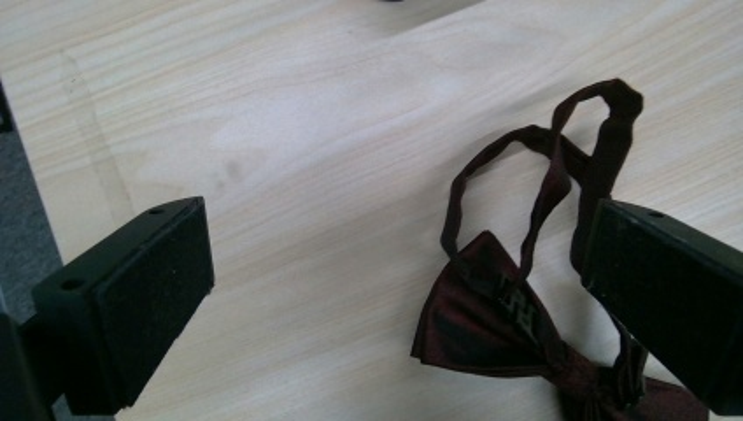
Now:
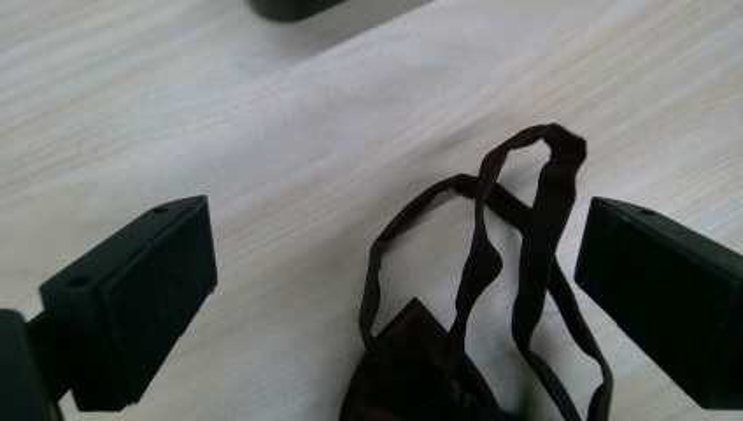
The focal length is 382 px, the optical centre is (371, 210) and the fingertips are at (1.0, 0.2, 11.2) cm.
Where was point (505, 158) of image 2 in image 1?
[572, 111]
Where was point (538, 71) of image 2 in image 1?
[598, 51]
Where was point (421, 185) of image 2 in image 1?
[496, 135]
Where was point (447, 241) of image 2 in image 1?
[514, 186]
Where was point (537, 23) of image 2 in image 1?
[598, 12]
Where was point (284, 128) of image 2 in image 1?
[383, 84]
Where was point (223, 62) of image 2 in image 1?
[337, 29]
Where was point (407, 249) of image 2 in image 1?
[481, 189]
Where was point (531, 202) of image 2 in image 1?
[591, 152]
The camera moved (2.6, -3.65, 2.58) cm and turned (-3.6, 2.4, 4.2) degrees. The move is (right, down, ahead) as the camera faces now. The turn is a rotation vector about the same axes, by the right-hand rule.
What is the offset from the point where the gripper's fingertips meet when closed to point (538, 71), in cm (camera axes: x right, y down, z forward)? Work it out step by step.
In image 1: (598, 51)
Lens distortion: small
Corrected for the turn = (598, 51) rotated by (3.6, -2.4, -4.2) degrees = (570, 10)
Parallax in y = 10 - 71 = -61 px
Pixels from centre = 10 - 210 = -200 px
Depth = (focal length × move down - pixels from centre × move ahead) / parallax = (382 × (-3.65) - (-200) × 2.58) / (-61) = (-1394.3 - (-516)) / (-61) = -878.3 / (-61) = 14.4 cm
Right of the camera = (x - centre x) × depth / focal length = (538 - 371) × 14.4 / 382 = 6.3 cm
Down from the camera = (y - centre y) × depth / focal length = (71 - 210) × 14.4 / 382 = -5.2 cm
Offset = (right, down, depth) - fingertips = (6.3, -5.2, 14.4) - (1.0, 0.2, 11.2) = (5.3, -5.4, 3.2) cm
Between the fingers? no
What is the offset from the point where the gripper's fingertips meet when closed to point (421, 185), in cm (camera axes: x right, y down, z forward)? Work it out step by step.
In image 1: (496, 135)
Lens distortion: small
Corrected for the turn = (496, 135) rotated by (3.6, -2.4, -4.2) degrees = (474, 102)
Parallax in y = 102 - 185 = -83 px
Pixels from centre = 102 - 210 = -108 px
Depth = (focal length × move down - pixels from centre × move ahead) / parallax = (382 × (-3.65) - (-108) × 2.58) / (-83) = (-1394.3 - (-278.64)) / (-83) = -1115.66 / (-83) = 13.4 cm
Right of the camera = (x - centre x) × depth / focal length = (421 - 371) × 13.4 / 382 = 1.8 cm
Down from the camera = (y - centre y) × depth / focal length = (185 - 210) × 13.4 / 382 = -0.9 cm
Offset = (right, down, depth) - fingertips = (1.8, -0.9, 13.4) - (1.0, 0.2, 11.2) = (0.8, -1.1, 2.2) cm
Between the fingers? no
